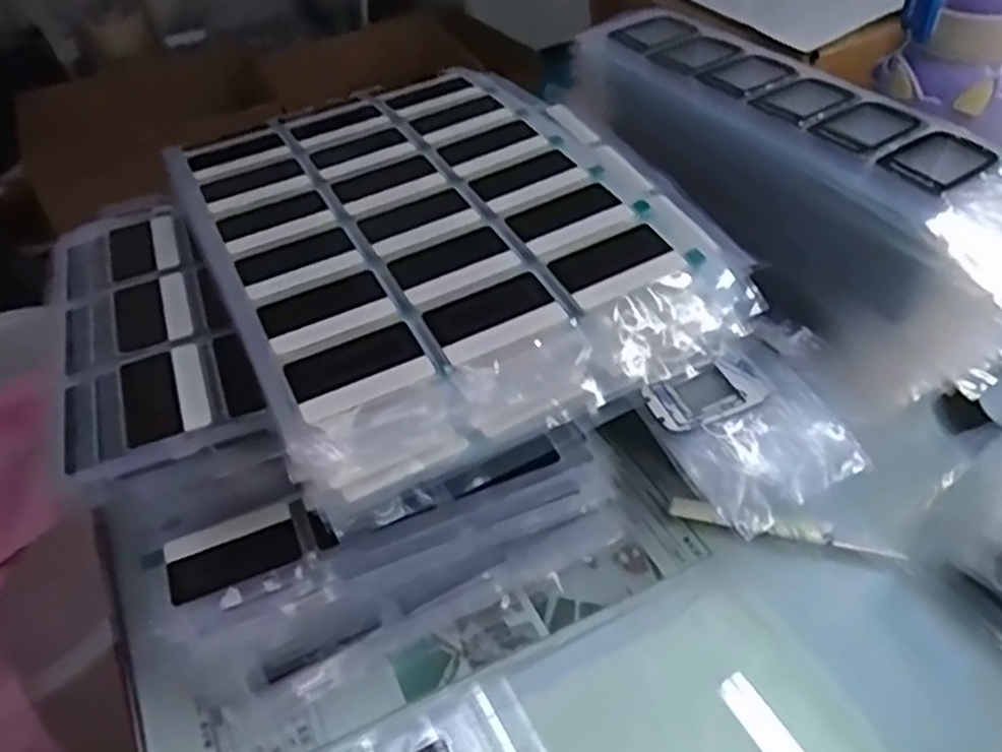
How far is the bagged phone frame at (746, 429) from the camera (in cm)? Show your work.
Edges: (728, 343), (826, 490)
True size ≈ 8.4 cm
Size in pixels = sqrt((826 - 728)^2 + (490 - 343)^2) = 177 px
Focal length ≈ 790 px
Distance = focal length * true size / size in pixels = 790 * 8.4 / 177 = 37.5 cm
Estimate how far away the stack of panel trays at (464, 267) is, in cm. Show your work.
Edges: (298, 466), (747, 270)
True size ≈ 26.2 cm
Size in pixels = sqrt((747 - 298)^2 + (466 - 270)^2) = 490 px
Distance = focal length * true size / size in pixels = 790 * 26.2 / 490 = 42.2 cm
